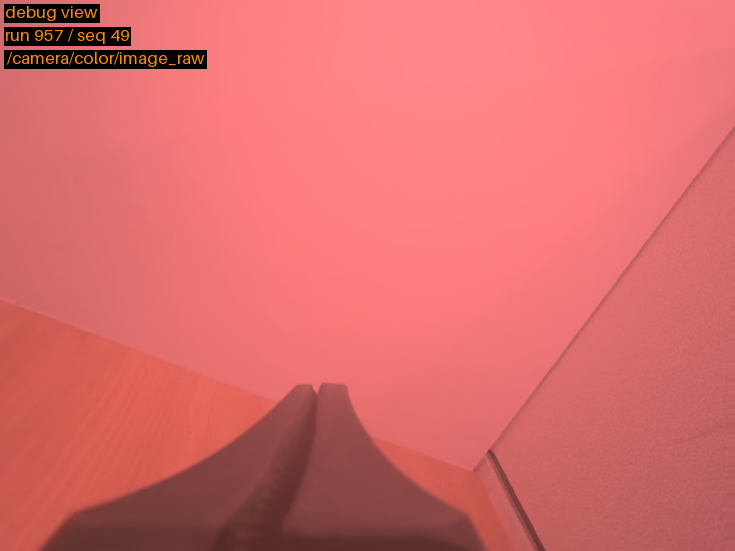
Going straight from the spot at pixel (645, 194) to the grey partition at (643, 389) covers 22.4 cm.
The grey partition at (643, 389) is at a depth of 46.8 cm.
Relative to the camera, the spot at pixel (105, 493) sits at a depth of 34.3 cm.
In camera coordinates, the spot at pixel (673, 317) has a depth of 46.6 cm.
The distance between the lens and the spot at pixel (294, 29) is 40.3 cm.
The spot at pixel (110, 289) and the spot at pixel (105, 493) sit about 21.5 cm from each other.
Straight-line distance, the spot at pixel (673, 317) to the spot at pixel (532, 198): 19.4 cm.
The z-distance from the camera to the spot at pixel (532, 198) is 49.7 cm.
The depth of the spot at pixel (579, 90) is 45.9 cm.
